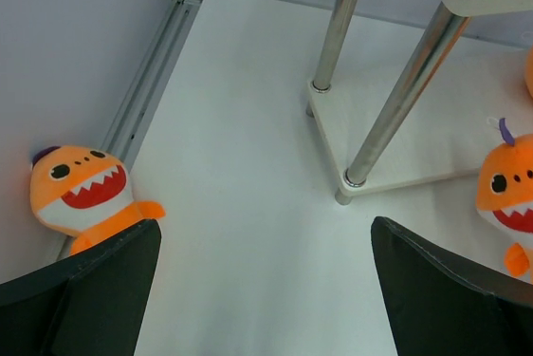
Scanning the gripper right-to-left across the camera view, does it line up with the toy after or before crossing where it is now?
[A] before [B] after
[B] after
To centre the toy, which direction would be counterproductive to pan, left or right?
[A] right [B] left
[A] right
